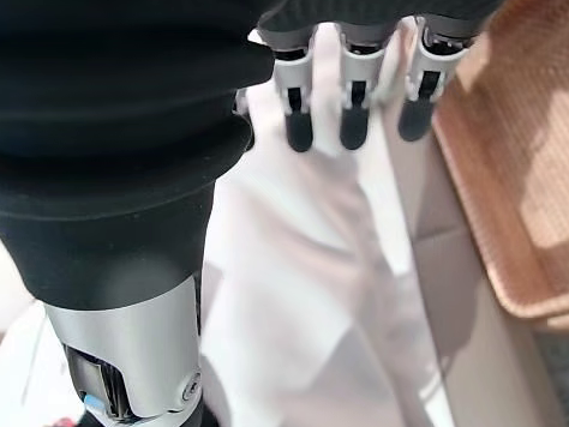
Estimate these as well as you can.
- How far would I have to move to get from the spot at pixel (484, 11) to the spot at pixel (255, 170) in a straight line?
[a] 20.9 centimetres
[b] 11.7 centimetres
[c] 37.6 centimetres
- c
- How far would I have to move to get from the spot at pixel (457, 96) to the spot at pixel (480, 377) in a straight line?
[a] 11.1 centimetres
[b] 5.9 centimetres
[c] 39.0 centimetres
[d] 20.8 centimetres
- c
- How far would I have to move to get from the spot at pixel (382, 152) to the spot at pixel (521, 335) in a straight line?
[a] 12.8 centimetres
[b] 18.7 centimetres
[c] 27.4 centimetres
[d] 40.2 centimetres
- c
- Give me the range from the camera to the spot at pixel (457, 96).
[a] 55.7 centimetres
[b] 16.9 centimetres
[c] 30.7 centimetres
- a
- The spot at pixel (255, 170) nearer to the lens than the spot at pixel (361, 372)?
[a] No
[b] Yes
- a
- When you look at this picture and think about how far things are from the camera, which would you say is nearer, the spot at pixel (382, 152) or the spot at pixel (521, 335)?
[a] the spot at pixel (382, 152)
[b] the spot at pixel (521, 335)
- b
